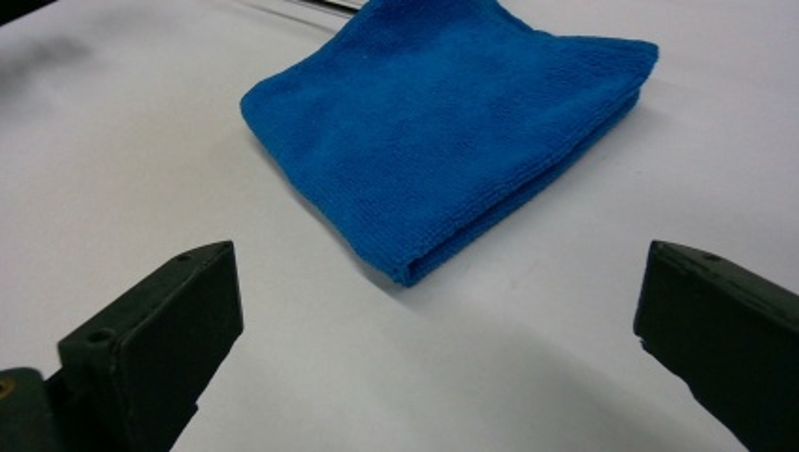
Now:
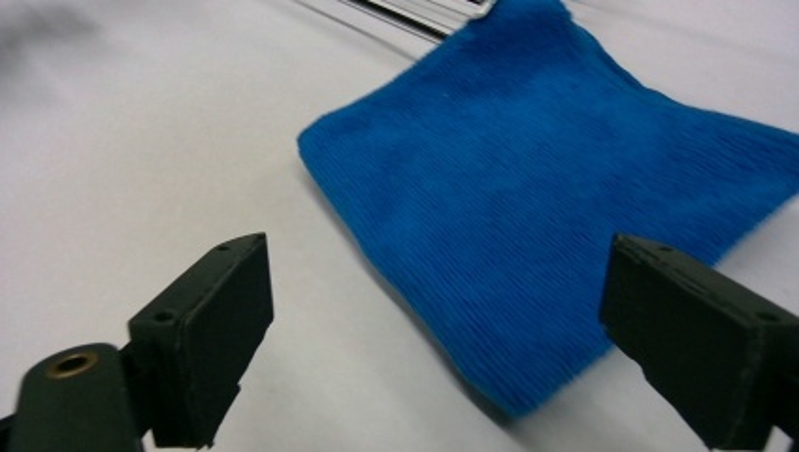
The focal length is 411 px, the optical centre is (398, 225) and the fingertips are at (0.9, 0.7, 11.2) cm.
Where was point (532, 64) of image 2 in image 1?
[438, 23]
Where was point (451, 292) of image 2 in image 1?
[349, 195]
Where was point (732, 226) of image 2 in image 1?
[579, 118]
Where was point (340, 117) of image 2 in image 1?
[272, 82]
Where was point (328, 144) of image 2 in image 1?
[262, 102]
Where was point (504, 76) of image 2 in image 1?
[414, 35]
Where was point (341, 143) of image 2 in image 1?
[273, 101]
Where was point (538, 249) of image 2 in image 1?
[426, 158]
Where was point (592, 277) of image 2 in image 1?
[465, 171]
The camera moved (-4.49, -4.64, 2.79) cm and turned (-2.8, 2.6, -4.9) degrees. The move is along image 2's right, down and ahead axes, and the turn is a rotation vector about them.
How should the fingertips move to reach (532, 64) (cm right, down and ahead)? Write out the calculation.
Same point in image 1: (438, 23)
Lens distortion: small
Corrected for the turn = (438, 23) rotated by (2.8, -2.6, 4.9) degrees = (438, 2)
Disparity in x = 438 − 532 = -94 px
Pixels from centre = 438 − 398 = 40 px
Depth = (focal length × move right − pixels from centre × move ahead) / disparity = (411 × (-4.49) − 40 × 2.79) / (-94) = (-1845.39 − 111.6) / (-94) = -1956.99 / (-94) = 20.8 cm
Right of the camera = (x − centre x) × depth / focal length = (532 − 398) × 20.8 / 411 = 6.8 cm
Down from the camera = (y − centre y) × depth / focal length = (64 − 225) × 20.8 / 411 = -8.1 cm
Offset = (right, down, depth) − fingertips = (6.8, -8.1, 20.8) − (0.9, 0.7, 11.2) = (5.9, -8.8, 9.6) cm
If I closed now, would that point be between the fingertips? no
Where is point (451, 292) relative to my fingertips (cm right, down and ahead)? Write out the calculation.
Same point in image 1: (349, 195)
Lens distortion: small
Corrected for the turn = (349, 195) rotated by (2.8, -2.6, 4.9) degrees = (333, 170)
Disparity in y = 170 − 292 = -122 px
Pixels from centre = 170 − 225 = -55 px
Depth = (focal length × move down − pixels from centre × move ahead) / disparity = (411 × (-4.64) − (-55) × 2.79) / (-122) = (-1907.04 − (-153.45)) / (-122) = -1753.59 / (-122) = 14.4 cm
Right of the camera = (x − centre x) × depth / focal length = (451 − 398) × 14.4 / 411 = 1.9 cm
Down from the camera = (y − centre y) × depth / focal length = (292 − 225) × 14.4 / 411 = 2.3 cm
Offset = (right, down, depth) − fingertips = (1.9, 2.3, 14.4) − (0.9, 0.7, 11.2) = (1.0, 1.6, 3.2) cm
If I closed now, would that point be between the fingertips? no
